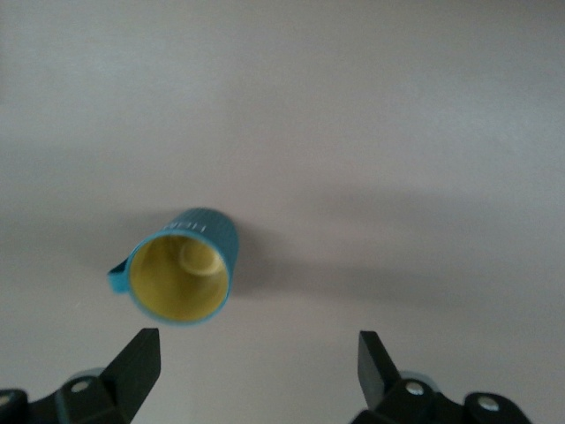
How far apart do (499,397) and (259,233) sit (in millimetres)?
278

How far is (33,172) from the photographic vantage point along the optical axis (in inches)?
13.40

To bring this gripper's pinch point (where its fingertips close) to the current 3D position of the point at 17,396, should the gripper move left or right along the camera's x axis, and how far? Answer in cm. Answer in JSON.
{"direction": "left", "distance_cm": 7.0}

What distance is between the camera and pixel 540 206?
0.36 metres

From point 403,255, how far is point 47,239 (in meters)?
0.38

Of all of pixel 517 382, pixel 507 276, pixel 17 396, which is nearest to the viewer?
pixel 17 396

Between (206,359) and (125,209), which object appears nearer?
(125,209)

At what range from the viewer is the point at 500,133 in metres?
0.34

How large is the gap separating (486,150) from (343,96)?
6.14 inches

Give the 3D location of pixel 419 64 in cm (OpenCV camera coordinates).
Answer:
(12.9, -14.1, 32.3)

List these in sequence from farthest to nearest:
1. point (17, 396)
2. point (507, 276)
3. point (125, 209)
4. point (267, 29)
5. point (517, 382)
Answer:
point (517, 382) > point (507, 276) > point (125, 209) > point (267, 29) > point (17, 396)

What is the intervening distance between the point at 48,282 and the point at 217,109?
262 millimetres

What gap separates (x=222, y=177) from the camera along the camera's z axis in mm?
345

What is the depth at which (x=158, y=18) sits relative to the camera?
31.0 centimetres

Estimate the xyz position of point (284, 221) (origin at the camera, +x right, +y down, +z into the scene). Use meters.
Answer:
(0.000, 0.008, 0.357)

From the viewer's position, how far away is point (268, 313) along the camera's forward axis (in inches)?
15.01

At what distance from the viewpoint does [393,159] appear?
0.34 metres

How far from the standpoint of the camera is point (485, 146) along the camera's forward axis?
0.34 m

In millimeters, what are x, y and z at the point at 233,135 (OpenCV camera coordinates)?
(-50, -76, 336)

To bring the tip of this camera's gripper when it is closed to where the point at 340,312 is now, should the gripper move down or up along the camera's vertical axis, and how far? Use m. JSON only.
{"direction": "down", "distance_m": 0.051}

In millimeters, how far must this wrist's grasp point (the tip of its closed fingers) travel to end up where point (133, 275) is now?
165

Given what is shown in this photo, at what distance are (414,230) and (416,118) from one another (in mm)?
114

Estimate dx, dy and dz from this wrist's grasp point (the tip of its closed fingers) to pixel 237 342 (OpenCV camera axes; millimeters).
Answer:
(-43, 88, 226)

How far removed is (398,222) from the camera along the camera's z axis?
359mm

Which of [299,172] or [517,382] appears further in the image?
[517,382]

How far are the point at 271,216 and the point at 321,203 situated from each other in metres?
0.05

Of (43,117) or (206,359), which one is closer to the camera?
(43,117)
